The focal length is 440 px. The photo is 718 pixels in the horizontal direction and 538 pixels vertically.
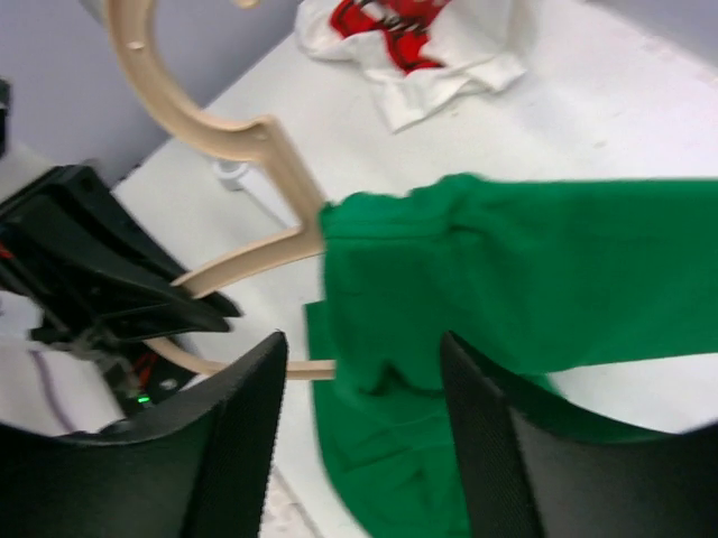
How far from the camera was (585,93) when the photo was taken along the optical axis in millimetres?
553

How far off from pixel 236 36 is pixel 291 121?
7.31 inches

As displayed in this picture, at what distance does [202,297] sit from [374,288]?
0.129 meters

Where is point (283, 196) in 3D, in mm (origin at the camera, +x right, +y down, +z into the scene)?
(-36, -34, 189)

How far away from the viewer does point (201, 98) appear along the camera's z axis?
0.718 metres

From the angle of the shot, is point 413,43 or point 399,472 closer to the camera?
point 399,472

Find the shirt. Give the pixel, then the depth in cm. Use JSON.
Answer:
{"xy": [505, 281], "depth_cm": 17.7}

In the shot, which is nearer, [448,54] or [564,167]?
[564,167]

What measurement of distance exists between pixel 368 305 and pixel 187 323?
135 mm

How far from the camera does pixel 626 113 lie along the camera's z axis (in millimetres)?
533

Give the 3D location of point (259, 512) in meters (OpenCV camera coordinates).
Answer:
(-0.027, 0.058, 0.107)

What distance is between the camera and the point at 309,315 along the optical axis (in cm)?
54.1

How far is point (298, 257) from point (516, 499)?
15.6 centimetres

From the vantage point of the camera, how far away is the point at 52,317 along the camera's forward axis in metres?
0.259

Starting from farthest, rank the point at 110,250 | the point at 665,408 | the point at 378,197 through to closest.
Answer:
the point at 665,408
the point at 110,250
the point at 378,197

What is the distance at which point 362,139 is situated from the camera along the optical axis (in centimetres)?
60.7

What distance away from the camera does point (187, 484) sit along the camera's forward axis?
66 millimetres

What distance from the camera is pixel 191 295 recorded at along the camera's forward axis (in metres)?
0.259
